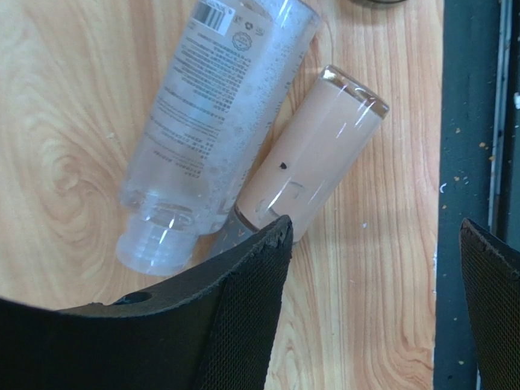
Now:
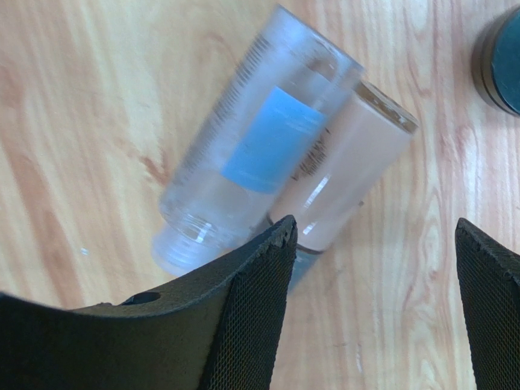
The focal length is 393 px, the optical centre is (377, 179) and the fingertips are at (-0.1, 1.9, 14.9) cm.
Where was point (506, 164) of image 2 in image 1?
[364, 66]
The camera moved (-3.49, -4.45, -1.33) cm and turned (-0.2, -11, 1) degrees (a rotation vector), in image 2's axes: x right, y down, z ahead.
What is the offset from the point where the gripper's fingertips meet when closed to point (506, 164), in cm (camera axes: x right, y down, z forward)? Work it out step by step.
In image 1: (364, 66)
Lens distortion: small
Corrected for the turn = (364, 66) rotated by (0.2, 11, -1) degrees = (438, 63)
Shift in y = 63 - 164 = -101 px
Pixels from centre = 63 - 179 = -116 px
Depth = (focal length × move down - pixels from centre × move ahead) / shift = (393 × (-4.45) - (-116) × (-1.33)) / (-101) = (-1748.85 - 154.28) / (-101) = -1903.13 / (-101) = 18.8 cm
Right of the camera = (x - centre x) × depth / focal length = (506 - 377) × 18.8 / 393 = 6.2 cm
Down from the camera = (y - centre y) × depth / focal length = (164 - 179) × 18.8 / 393 = -0.7 cm
Offset = (right, down, depth) - fingertips = (6.2, -0.7, 18.8) - (-0.1, 1.9, 14.9) = (6.3, -2.6, 3.9) cm
Between the fingers? no
